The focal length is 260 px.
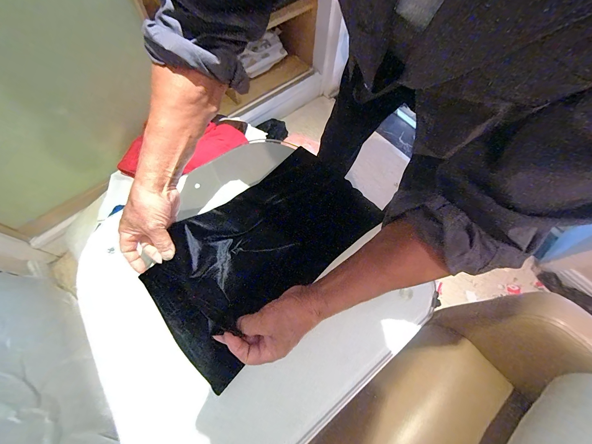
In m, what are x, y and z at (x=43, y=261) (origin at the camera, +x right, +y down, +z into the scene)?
(-0.870, 0.136, 0.887)

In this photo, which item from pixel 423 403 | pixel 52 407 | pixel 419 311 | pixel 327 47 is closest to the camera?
pixel 419 311

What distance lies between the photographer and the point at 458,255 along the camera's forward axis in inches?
10.05

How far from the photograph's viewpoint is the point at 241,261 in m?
0.475

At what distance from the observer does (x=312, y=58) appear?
1.199m

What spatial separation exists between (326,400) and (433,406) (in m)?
0.266

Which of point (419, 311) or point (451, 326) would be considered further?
point (451, 326)

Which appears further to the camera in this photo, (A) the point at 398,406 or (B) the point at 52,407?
(B) the point at 52,407

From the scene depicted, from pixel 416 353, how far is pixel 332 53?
1240 mm

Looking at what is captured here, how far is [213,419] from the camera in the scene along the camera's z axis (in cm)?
40.6

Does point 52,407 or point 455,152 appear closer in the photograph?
point 455,152

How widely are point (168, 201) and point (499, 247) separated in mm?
417

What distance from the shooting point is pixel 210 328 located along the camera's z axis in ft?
1.430

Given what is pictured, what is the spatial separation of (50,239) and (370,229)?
1.064 m

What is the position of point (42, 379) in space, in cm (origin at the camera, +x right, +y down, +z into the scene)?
(-65.7, 40.9, 66.7)

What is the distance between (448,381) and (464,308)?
0.152 metres

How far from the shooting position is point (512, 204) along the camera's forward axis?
0.226 m

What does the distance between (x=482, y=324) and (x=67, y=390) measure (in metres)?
1.050

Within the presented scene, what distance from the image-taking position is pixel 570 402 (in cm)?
37.5

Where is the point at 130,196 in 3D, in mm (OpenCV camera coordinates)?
(-236, -36, 367)

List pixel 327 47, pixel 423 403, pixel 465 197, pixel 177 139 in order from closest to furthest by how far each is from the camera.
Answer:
pixel 465 197 < pixel 177 139 < pixel 423 403 < pixel 327 47

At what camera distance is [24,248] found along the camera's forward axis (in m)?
0.822

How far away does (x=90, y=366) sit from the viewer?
2.620 ft
